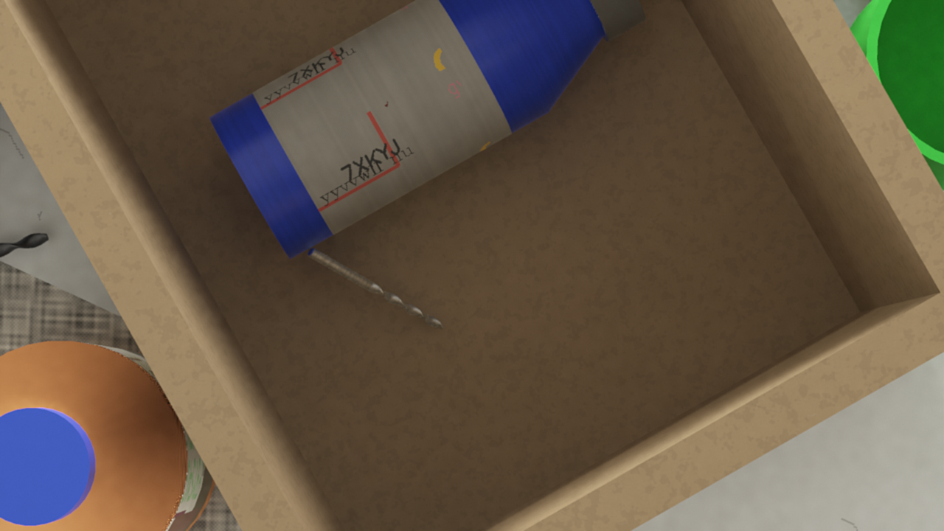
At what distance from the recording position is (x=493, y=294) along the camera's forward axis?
38.11 inches

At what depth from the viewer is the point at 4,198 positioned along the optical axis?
97.2 cm

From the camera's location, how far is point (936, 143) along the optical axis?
969 mm

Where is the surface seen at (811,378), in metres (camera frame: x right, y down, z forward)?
(0.087, 0.029, 0.800)

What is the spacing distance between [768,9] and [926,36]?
165 mm

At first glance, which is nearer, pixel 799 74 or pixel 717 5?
pixel 799 74

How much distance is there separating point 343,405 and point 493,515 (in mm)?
58

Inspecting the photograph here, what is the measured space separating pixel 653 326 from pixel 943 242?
0.591 feet

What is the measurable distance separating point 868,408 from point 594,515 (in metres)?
0.195

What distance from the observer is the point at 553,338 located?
3.174ft

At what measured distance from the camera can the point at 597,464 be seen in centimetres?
94.7

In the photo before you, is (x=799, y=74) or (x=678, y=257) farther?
(x=678, y=257)

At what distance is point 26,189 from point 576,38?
0.593 ft

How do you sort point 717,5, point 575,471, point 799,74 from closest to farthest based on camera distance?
point 799,74 < point 717,5 < point 575,471

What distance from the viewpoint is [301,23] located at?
3.189 ft

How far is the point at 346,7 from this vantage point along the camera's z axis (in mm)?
972

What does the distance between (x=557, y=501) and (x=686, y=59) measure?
18.1 centimetres

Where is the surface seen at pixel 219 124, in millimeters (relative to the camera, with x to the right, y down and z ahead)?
(-76, -42, 931)

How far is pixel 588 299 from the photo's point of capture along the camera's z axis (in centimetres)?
96.8

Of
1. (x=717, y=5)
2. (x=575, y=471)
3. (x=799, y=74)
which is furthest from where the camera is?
(x=575, y=471)

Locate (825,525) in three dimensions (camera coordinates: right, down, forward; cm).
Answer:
(11.0, 8.1, 96.8)

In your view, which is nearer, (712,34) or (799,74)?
(799,74)

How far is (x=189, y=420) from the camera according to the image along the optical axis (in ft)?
2.623
